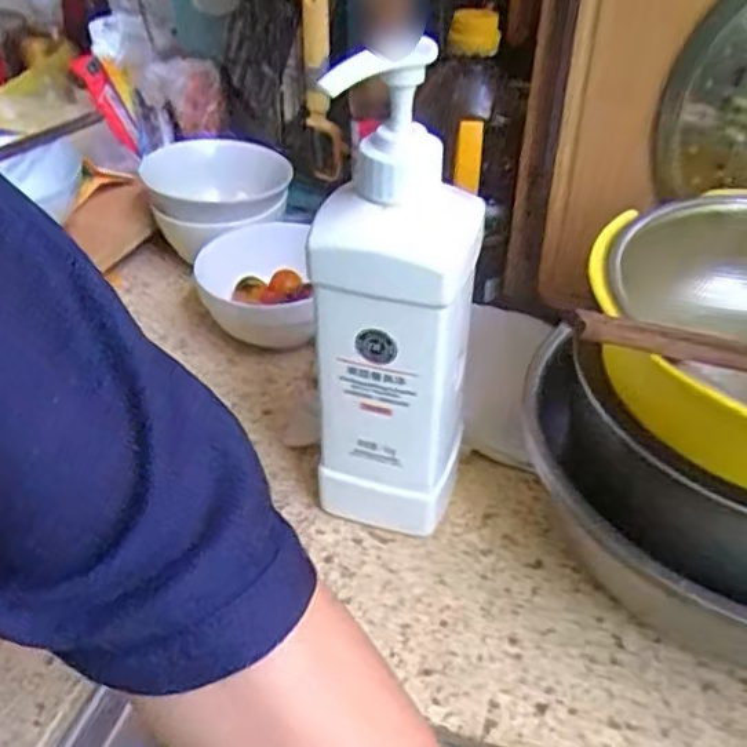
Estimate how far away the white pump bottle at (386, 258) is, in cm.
43.4
